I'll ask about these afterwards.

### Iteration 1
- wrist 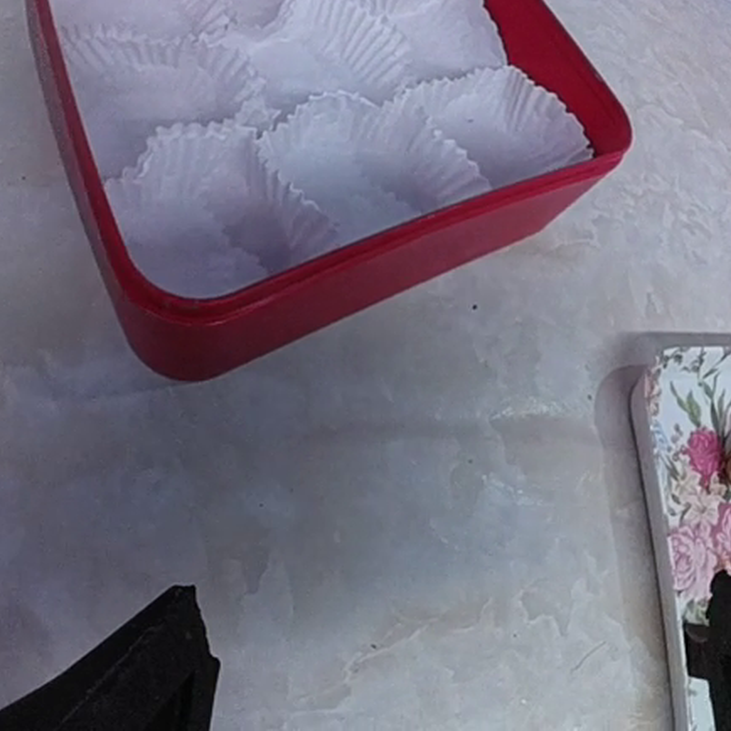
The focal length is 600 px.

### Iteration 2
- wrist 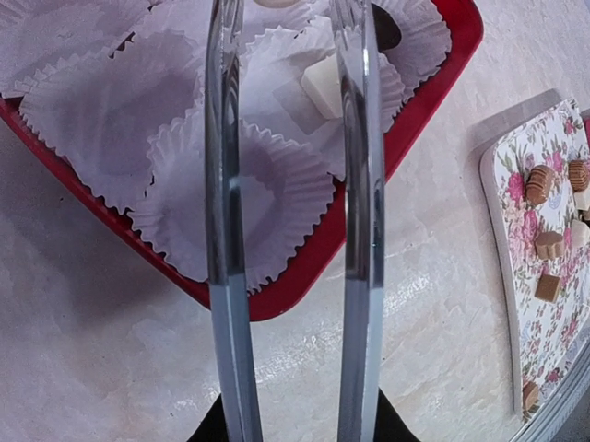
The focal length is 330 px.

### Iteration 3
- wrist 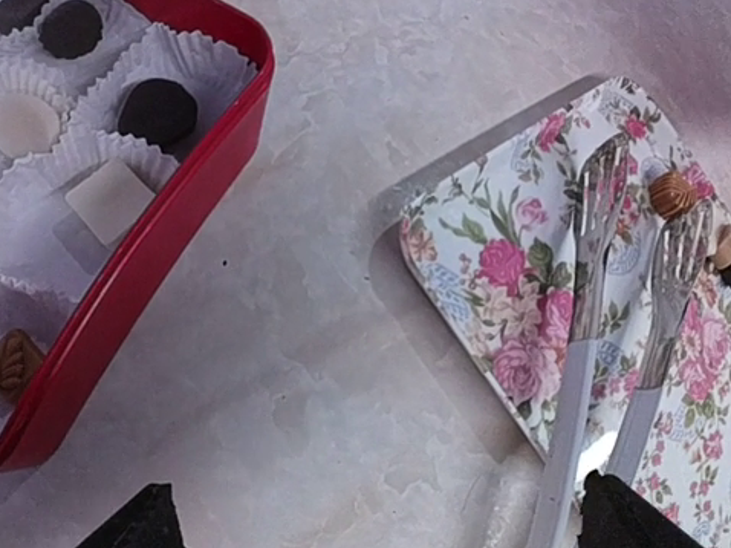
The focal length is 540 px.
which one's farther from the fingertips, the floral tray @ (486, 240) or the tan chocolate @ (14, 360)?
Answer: floral tray
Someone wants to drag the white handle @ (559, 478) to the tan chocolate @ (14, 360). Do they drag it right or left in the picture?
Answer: left
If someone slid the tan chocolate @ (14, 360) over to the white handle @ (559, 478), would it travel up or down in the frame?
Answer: down
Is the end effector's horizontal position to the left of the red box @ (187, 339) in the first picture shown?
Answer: No
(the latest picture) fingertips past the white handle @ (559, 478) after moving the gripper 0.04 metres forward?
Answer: No
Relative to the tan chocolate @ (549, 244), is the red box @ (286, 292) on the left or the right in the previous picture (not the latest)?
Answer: left
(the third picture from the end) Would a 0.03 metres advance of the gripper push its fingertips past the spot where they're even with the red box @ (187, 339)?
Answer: No
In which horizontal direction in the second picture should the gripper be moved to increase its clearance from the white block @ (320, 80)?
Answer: left
